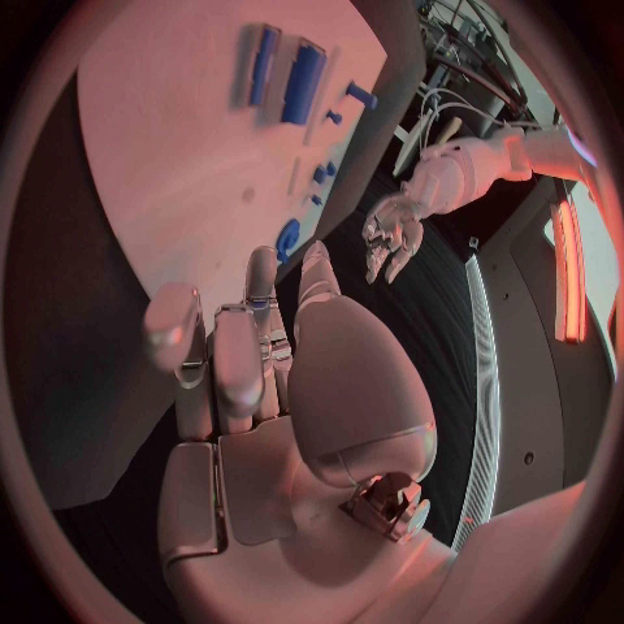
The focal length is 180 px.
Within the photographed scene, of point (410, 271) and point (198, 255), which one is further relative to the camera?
point (410, 271)

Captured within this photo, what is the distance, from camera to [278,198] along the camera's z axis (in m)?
0.228

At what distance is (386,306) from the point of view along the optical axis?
3.325 ft

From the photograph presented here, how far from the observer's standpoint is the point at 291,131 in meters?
0.159

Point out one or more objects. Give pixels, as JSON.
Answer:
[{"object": "long blocks", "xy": [303, 82]}]

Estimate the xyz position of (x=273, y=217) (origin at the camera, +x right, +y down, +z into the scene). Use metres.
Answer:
(-0.052, -0.114, 0.250)

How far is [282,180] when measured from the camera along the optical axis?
0.208 m

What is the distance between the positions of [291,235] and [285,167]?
12.1cm

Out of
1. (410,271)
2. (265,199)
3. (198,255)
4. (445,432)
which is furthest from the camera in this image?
(410,271)

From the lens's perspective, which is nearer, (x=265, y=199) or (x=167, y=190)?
(x=167, y=190)

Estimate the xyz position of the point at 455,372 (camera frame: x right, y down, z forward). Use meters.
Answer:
(1.147, 0.378, 1.042)

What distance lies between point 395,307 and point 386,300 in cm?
7.7

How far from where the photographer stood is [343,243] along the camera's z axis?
1094 mm

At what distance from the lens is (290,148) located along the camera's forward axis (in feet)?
0.582

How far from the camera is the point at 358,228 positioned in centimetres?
122.6

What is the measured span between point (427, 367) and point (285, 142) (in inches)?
47.04

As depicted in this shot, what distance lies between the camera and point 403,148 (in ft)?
3.699

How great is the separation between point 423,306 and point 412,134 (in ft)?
3.707
